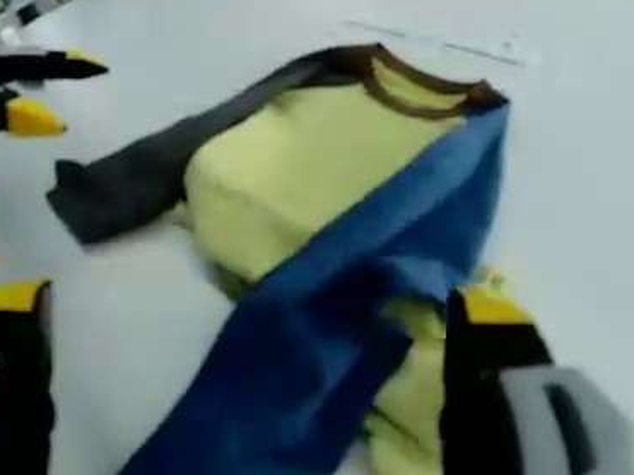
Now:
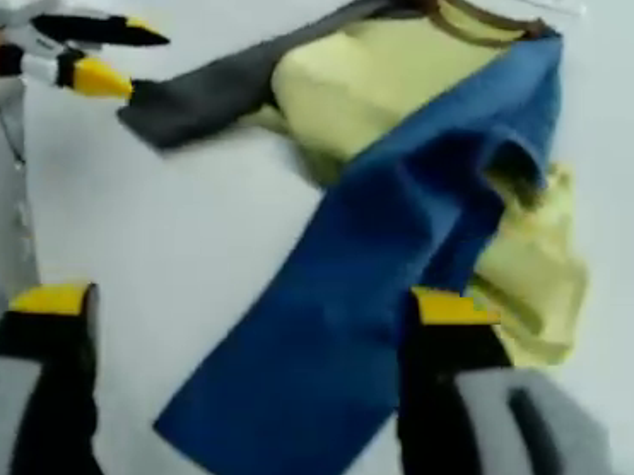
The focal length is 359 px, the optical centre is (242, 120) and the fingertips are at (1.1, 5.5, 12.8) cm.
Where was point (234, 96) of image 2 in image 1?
[153, 187]
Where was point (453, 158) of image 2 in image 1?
[357, 290]
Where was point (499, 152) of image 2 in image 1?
[405, 285]
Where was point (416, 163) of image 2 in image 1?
[315, 300]
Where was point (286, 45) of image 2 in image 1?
[206, 129]
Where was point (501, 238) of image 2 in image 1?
[405, 374]
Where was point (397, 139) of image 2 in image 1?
[300, 268]
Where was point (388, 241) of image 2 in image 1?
[285, 379]
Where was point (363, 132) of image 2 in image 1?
[270, 249]
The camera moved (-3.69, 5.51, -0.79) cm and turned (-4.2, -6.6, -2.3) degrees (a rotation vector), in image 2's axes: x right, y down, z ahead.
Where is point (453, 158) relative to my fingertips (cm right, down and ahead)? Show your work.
Same point in image 1: (357, 290)
Lens distortion: too large to triangulate
Depth by eye ≈ 15.0 cm
Right of the camera ≈ 10.1 cm
Down from the camera ≈ 1.8 cm
From the fingertips = (right, down, depth) − fingertips = (10.1, 1.8, 15.0) − (1.1, 5.5, 12.8) = (9.0, -3.7, 2.2) cm
Would closing now pinch that exact spot? no
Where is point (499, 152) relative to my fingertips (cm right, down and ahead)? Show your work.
Same point in image 1: (405, 285)
Lens distortion: too large to triangulate
Depth by eye ≈ 14.0 cm
Right of the camera ≈ 12.3 cm
Down from the camera ≈ 1.6 cm
From the fingertips = (right, down, depth) − fingertips = (12.3, 1.6, 14.0) − (1.1, 5.5, 12.8) = (11.2, -3.9, 1.2) cm
Would closing now pinch that exact spot? no
